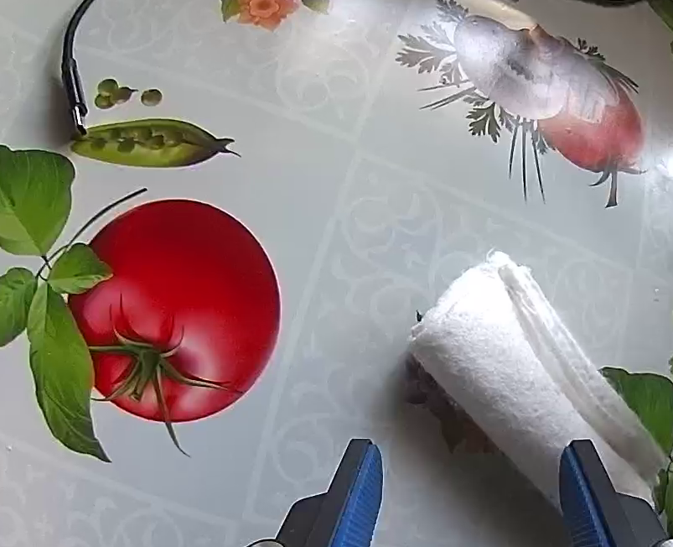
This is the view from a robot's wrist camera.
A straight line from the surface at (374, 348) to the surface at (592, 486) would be 8.7 cm long.
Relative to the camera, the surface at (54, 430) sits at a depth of 13.8 cm.
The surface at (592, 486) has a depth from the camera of 8.7 cm.
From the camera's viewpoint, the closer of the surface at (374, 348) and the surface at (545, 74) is the surface at (374, 348).
